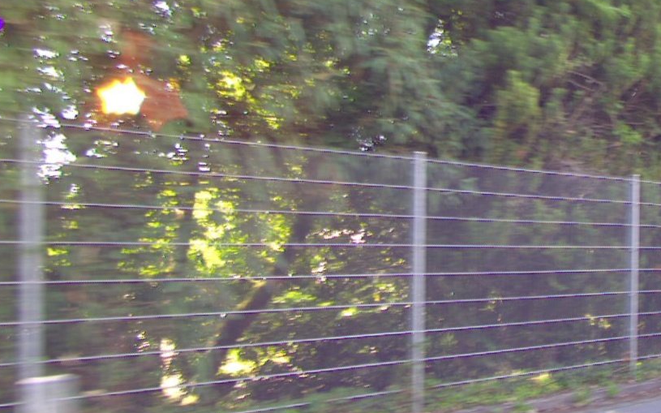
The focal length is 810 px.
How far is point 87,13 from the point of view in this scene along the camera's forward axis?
4.75 m

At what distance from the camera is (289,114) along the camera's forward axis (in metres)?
5.48

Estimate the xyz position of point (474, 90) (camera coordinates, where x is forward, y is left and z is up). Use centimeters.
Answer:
(683, -124, 96)

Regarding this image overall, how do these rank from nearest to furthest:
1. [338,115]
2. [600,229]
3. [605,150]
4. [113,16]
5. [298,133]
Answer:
[113,16]
[298,133]
[338,115]
[600,229]
[605,150]

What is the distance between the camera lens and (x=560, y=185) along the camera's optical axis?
8.17 meters

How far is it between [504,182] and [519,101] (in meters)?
0.72

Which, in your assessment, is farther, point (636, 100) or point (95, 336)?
point (636, 100)

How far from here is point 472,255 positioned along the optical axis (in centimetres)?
677

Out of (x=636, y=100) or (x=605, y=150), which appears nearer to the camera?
(x=636, y=100)

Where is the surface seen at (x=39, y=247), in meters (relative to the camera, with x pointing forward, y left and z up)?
(4.55, 1.49, -0.21)

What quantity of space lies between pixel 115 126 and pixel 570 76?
4.52 metres

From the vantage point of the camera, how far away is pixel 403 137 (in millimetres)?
6613

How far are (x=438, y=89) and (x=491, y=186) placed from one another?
45.2 inches

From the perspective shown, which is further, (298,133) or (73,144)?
(298,133)

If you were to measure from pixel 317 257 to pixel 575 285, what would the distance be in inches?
102

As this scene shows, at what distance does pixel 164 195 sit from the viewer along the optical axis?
17.0 ft

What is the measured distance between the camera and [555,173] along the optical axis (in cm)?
733

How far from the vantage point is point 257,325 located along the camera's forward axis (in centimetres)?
1151

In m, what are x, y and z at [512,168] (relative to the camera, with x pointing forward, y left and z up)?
(6.97, -1.61, 0.33)

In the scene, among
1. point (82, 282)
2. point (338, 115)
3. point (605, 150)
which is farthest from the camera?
point (605, 150)

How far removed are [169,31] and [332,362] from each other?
689 centimetres

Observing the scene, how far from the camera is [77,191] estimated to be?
504cm

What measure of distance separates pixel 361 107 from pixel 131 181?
6.41ft
